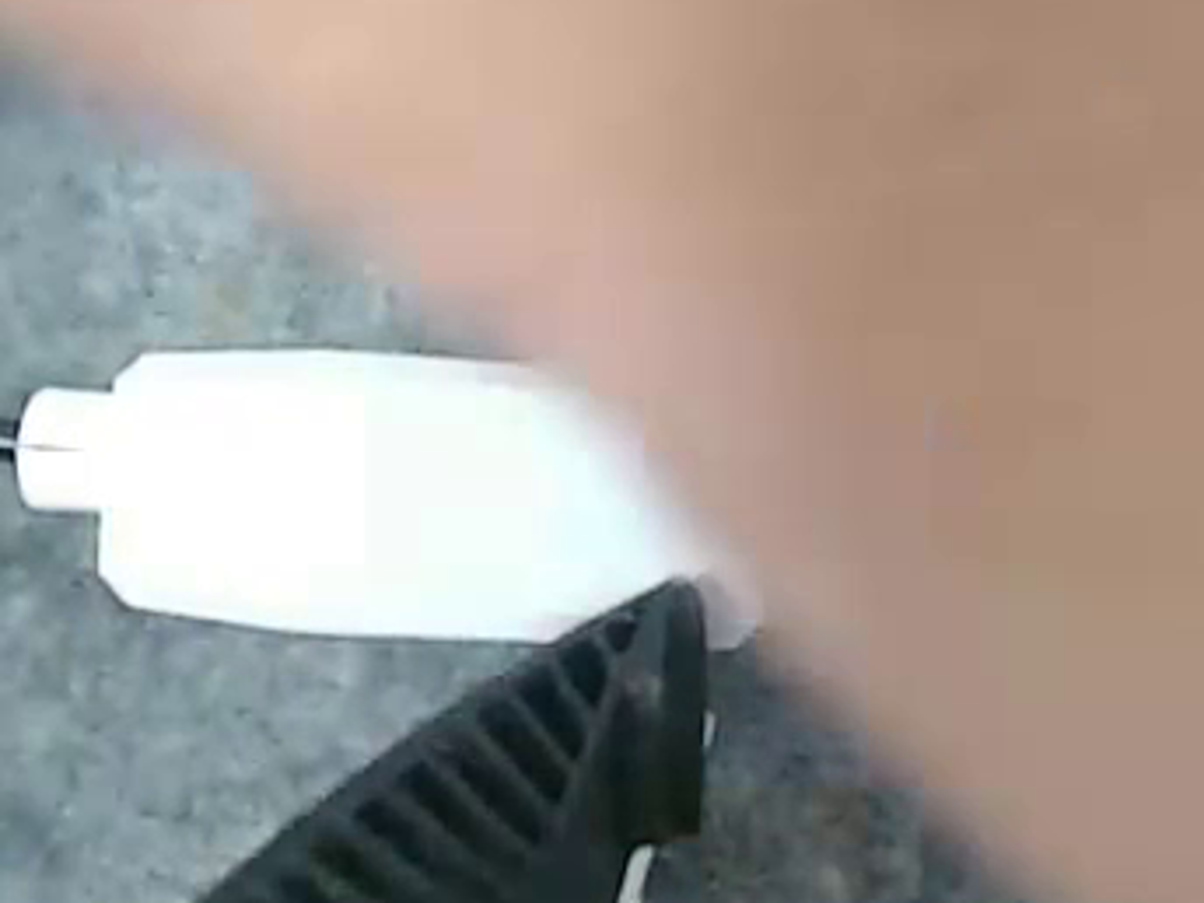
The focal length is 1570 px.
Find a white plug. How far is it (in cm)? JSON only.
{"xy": [337, 484], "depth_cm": 13.7}
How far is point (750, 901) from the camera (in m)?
0.14
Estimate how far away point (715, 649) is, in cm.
14.5
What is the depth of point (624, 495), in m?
0.14
